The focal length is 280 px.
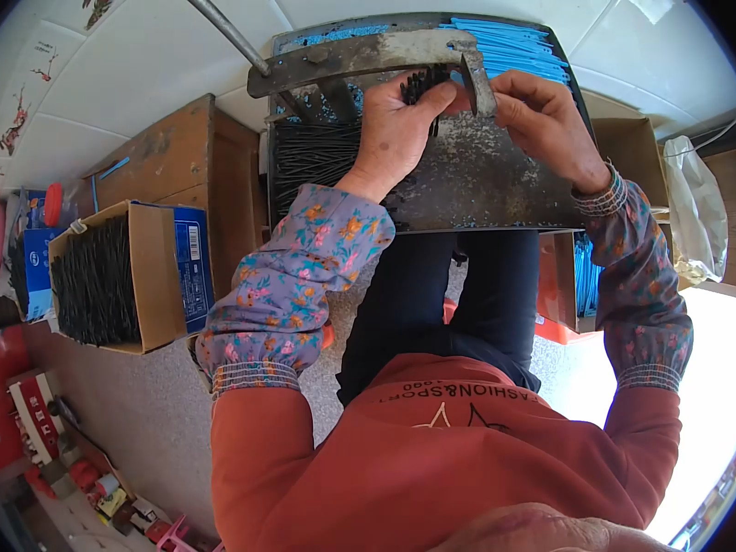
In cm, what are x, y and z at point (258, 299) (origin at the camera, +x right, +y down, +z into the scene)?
(-9.8, 2.1, 24.1)

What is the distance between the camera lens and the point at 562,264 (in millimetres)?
455

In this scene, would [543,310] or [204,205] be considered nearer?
[204,205]

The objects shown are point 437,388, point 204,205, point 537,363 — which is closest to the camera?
point 437,388

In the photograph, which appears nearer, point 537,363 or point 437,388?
point 437,388

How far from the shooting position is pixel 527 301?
1.370ft

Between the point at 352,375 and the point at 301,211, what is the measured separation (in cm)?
31.4

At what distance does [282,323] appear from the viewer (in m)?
0.25

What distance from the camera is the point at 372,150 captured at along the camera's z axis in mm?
210

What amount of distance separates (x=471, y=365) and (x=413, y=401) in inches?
6.09

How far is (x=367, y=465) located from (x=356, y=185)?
0.689ft

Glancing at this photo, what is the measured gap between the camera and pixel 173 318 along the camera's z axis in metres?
0.30

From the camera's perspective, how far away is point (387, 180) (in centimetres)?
22.4

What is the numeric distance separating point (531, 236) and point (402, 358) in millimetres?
277

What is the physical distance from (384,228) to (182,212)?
0.30m

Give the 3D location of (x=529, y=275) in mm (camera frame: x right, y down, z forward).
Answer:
(264, -2, 408)

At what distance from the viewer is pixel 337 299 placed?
1017 mm

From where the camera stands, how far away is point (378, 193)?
23.6cm

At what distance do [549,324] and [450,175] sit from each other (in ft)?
2.04

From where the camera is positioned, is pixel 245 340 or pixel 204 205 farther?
pixel 204 205

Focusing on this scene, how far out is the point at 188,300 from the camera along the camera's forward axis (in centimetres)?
34.5

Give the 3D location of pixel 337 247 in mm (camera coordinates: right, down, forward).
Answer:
(-25, -24, 237)

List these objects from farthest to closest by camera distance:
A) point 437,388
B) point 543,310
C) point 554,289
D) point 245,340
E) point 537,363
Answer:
1. point 537,363
2. point 543,310
3. point 554,289
4. point 437,388
5. point 245,340
